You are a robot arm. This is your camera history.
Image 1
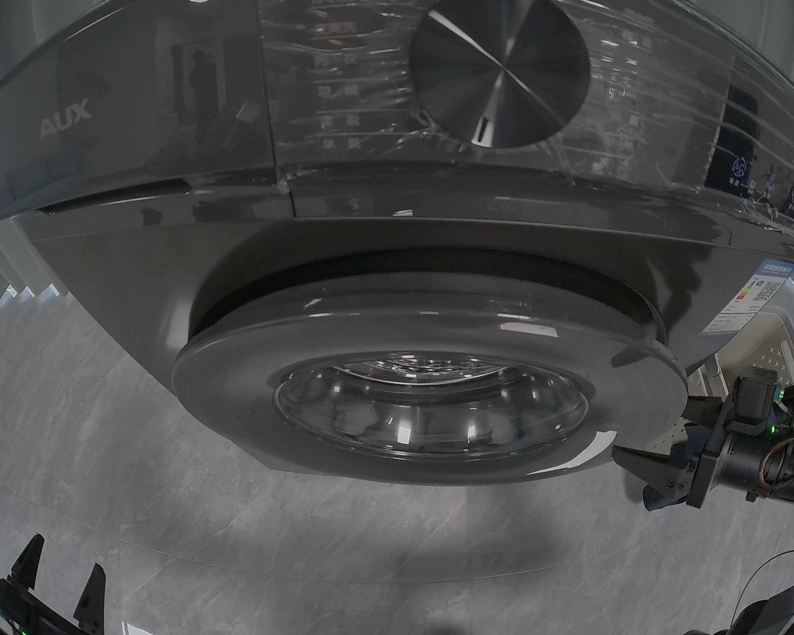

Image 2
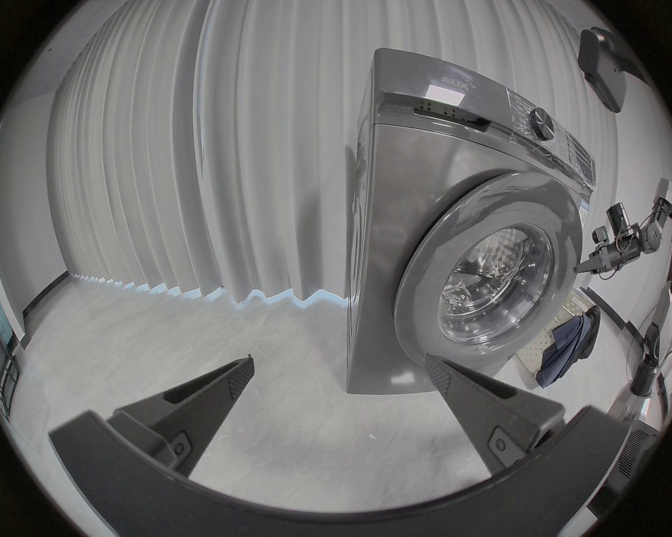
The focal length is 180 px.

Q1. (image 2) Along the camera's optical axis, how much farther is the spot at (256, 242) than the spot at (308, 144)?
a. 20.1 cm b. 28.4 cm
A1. a.

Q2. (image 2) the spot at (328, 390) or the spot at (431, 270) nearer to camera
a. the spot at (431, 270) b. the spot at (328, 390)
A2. a.

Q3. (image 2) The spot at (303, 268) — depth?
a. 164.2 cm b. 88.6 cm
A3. b.

